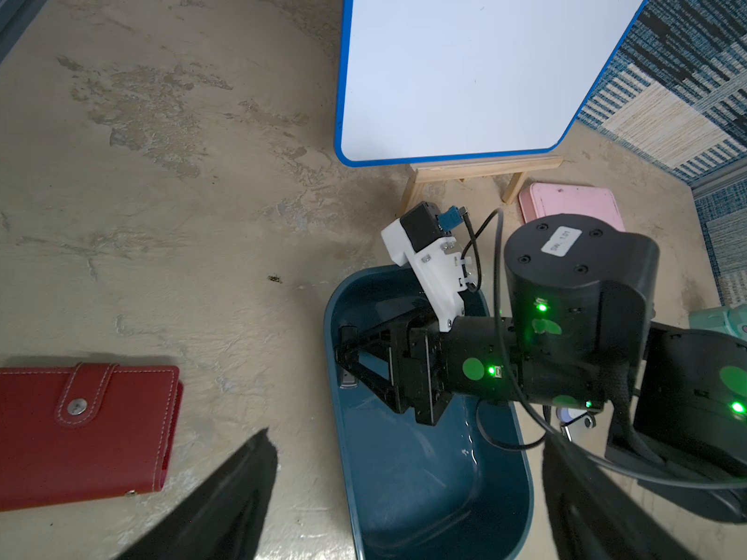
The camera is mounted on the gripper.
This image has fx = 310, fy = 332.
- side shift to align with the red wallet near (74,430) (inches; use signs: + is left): 9
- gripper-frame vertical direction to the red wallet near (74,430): down
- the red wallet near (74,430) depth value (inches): 8
